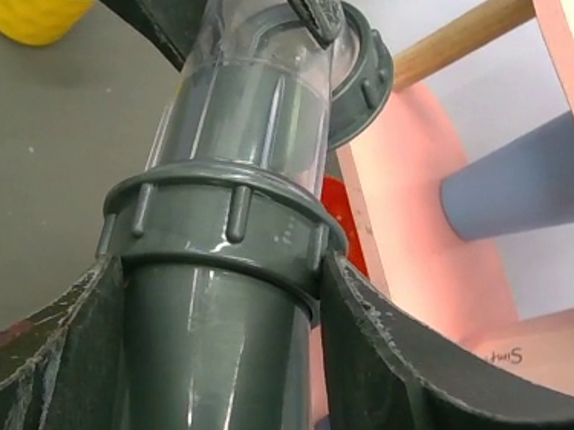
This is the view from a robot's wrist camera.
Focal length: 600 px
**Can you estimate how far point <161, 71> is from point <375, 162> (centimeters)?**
26.5 centimeters

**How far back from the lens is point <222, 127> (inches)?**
5.9 inches

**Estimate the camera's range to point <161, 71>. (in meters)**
0.610 meters

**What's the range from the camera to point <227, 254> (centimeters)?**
12.6 centimeters

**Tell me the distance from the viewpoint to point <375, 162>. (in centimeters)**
47.4 centimeters

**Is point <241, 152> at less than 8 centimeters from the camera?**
No

